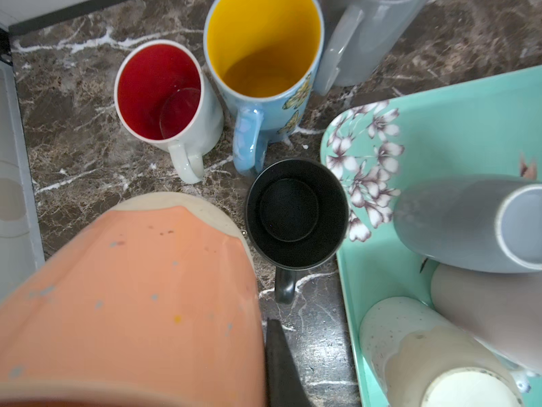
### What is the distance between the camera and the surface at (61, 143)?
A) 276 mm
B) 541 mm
A

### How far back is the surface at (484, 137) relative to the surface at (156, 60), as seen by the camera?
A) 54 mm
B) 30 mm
A

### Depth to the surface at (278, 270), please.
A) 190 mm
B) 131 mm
A

